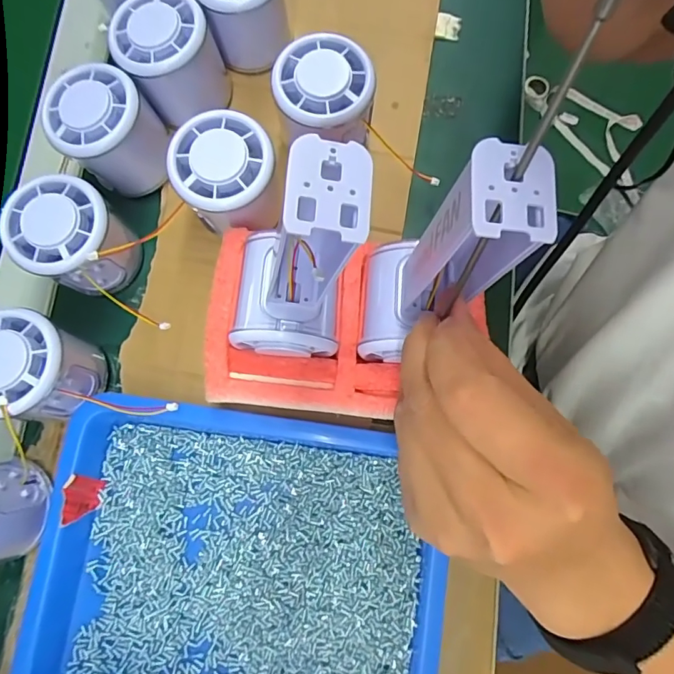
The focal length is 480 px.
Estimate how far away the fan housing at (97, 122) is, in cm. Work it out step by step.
Endpoints: (48, 90), (167, 179)
Real span: about 9.0 cm
Span in the image = sqrt((167 - 48)^2 + (179 - 90)^2) = 149 px
Depth = focal length * real span / span in the image = 480 * 9.0 / 149 = 29.0 cm
